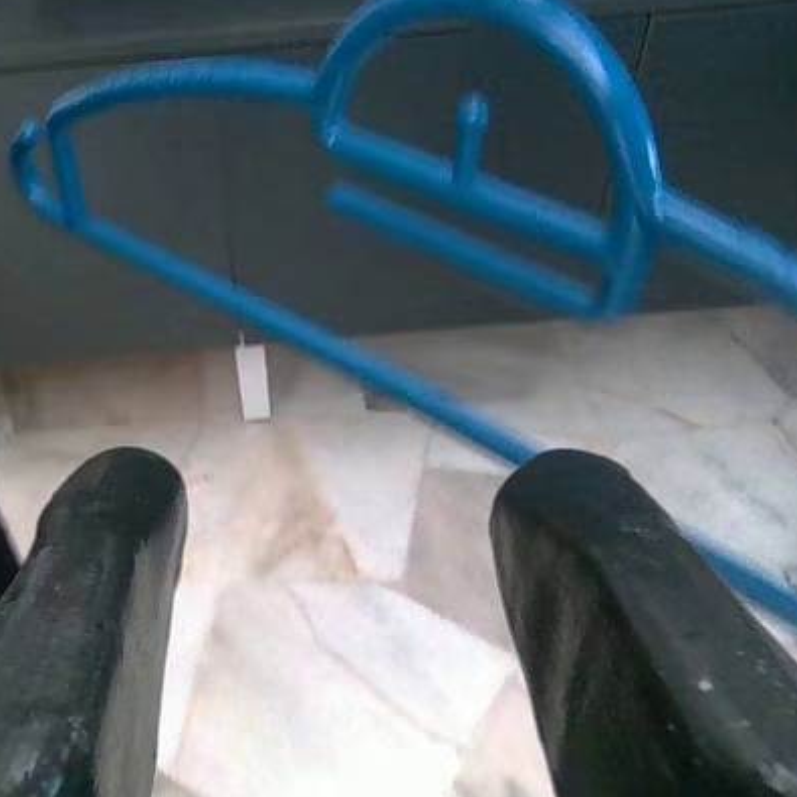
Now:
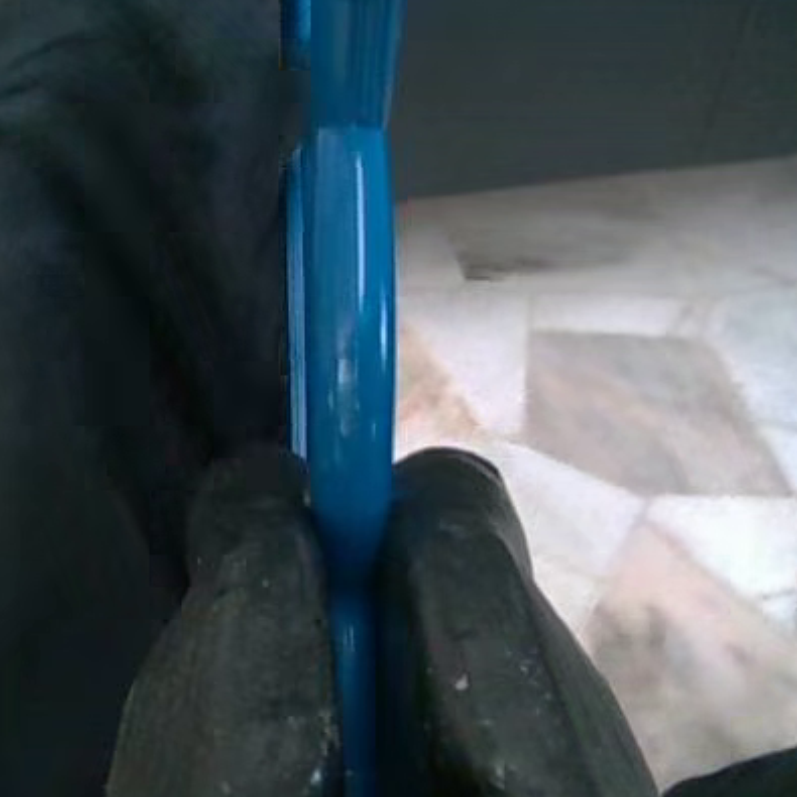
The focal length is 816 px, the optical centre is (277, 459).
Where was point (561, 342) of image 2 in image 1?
[454, 481]
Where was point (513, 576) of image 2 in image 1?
on the gripper
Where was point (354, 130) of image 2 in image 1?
moved
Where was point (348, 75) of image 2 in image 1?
moved
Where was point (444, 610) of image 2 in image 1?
on the gripper
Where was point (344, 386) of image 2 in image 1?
moved
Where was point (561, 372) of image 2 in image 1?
[450, 514]
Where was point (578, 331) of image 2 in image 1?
[472, 471]
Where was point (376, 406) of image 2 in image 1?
moved
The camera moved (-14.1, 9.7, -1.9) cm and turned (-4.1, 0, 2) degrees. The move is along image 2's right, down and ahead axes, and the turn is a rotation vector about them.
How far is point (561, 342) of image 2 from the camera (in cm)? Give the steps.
Match in image 1: (454, 481)
Lens distortion: small
Corrected for the turn = (454, 481) rotated by (4.1, 0, -2) degrees = (454, 416)
Disparity in x = 454 - 561 = -107 px
Pixels from centre = 454 - 277 = 177 px
Depth = (focal length * move right - pixels from centre * move ahead) / disparity = (816 * (-14.1) - 177 * (-1.9)) / (-107) = (-11505.6 - (-336.3)) / (-107) = -11169.3 / (-107) = 104.4 cm
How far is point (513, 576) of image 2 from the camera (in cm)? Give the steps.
Match in image 1: it moves with the camera, so can't triangulate
Depth: about 6.8 cm
